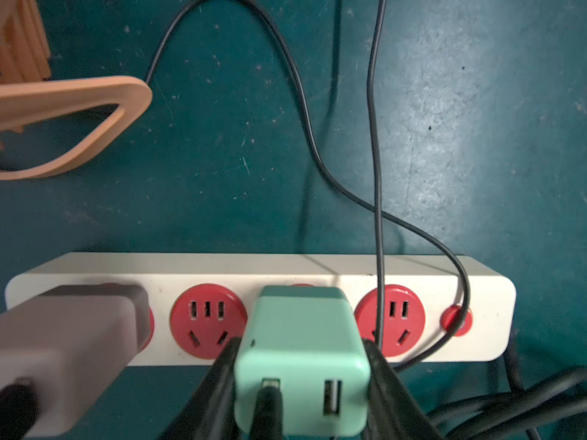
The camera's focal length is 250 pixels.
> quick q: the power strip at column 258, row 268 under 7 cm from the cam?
nope
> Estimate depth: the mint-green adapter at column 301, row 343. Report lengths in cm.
7.6 cm
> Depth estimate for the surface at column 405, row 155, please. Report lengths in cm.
13.5 cm
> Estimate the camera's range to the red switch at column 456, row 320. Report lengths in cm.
11.8 cm
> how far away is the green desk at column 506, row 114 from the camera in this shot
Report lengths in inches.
5.2 in
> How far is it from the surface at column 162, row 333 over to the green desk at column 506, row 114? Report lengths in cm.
21.0 cm
